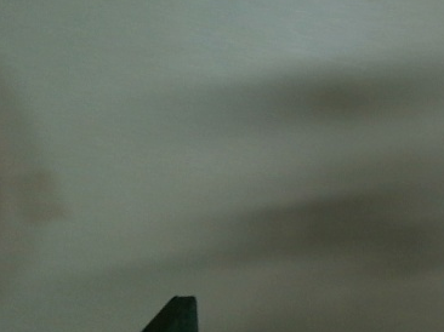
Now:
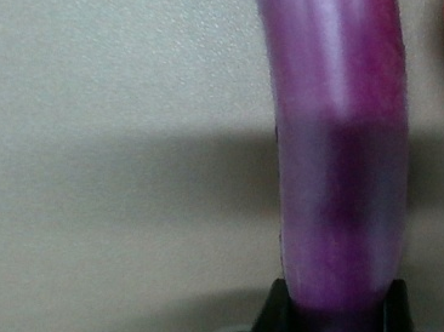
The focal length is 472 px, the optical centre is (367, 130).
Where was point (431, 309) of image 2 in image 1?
out of view
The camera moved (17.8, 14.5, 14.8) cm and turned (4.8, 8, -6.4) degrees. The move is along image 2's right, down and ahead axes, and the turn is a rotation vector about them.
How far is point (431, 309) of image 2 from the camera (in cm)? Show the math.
Match in image 1: out of view, so can't triangulate
Estimated depth ≈ 17.8 cm
